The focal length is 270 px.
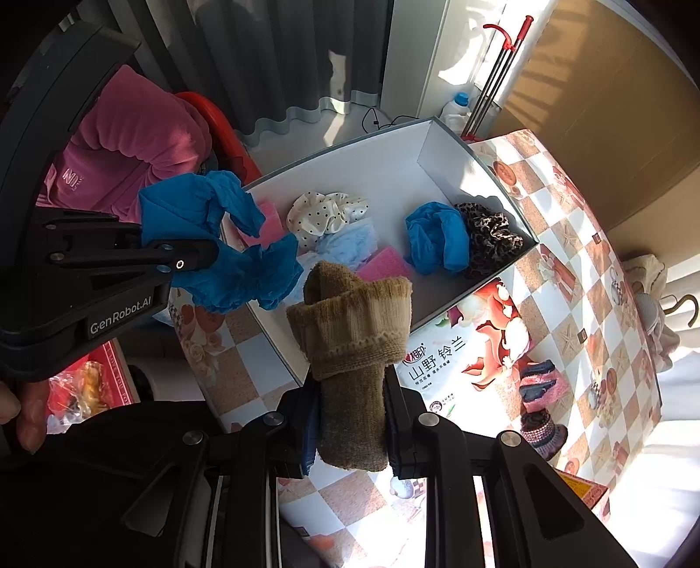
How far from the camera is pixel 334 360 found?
86mm

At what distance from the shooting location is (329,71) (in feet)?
2.708

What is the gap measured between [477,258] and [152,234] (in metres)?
0.303

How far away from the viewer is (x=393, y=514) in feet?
0.837

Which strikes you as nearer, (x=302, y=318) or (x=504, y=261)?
(x=302, y=318)

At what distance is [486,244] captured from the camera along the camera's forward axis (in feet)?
0.853

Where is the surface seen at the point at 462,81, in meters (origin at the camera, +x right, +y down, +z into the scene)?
(0.448, -0.889, 0.768)

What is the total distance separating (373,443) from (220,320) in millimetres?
272

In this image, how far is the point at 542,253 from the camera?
34.2cm

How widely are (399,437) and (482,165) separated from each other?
30.2cm

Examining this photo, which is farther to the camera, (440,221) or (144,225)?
(440,221)

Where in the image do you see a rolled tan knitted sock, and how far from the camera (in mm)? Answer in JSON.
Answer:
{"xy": [354, 332], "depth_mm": 83}

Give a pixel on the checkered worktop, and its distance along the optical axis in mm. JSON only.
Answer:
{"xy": [569, 226], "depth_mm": 355}

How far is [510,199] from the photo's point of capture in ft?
0.809

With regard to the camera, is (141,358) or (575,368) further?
(141,358)

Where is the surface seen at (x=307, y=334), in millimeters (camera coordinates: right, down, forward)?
(-15, 12, 89)

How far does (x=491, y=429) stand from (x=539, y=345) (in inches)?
5.32

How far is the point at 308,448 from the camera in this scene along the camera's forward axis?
2.86 inches

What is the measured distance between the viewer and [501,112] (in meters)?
0.731
